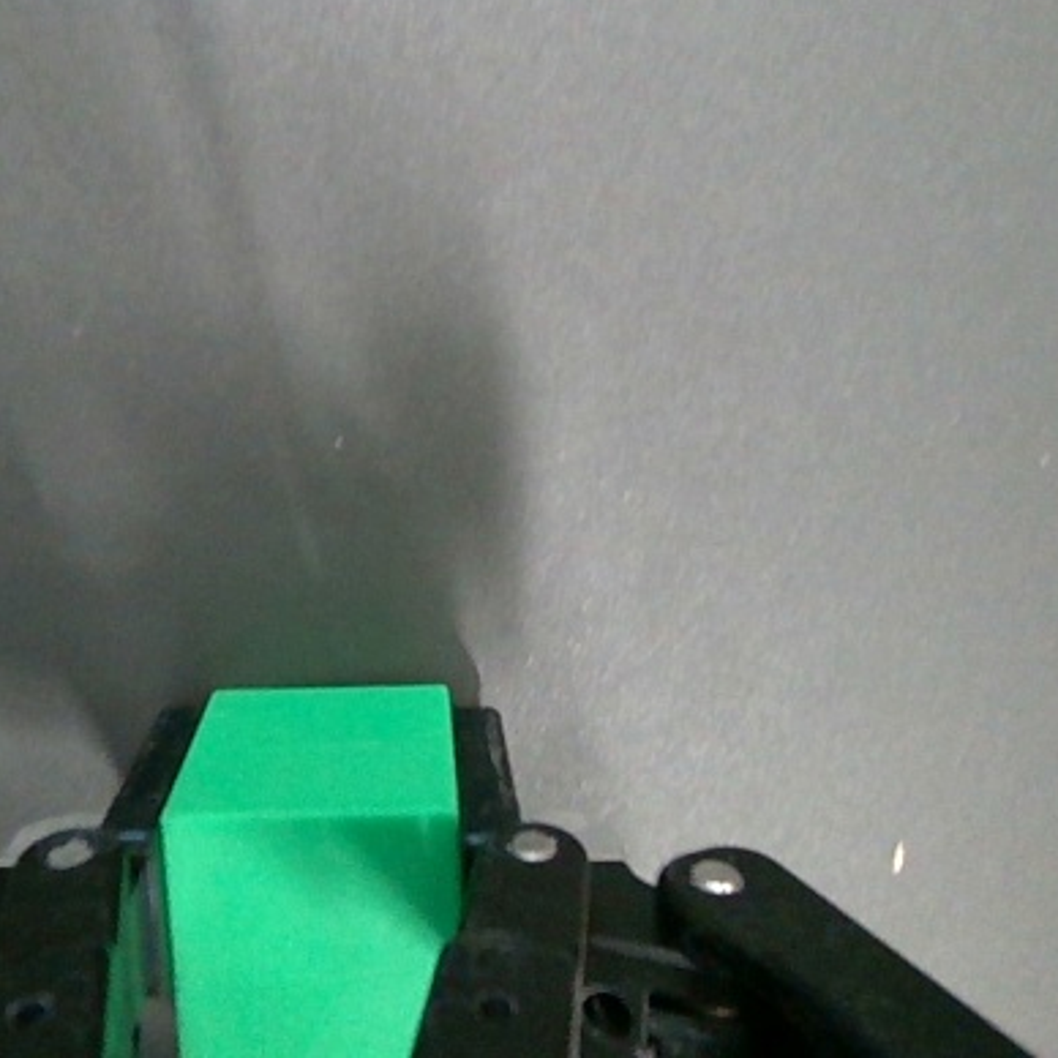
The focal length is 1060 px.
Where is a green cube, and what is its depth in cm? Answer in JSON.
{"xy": [309, 824], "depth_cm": 11.9}
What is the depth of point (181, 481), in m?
0.15
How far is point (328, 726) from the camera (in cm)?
14.1
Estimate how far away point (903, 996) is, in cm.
9.1
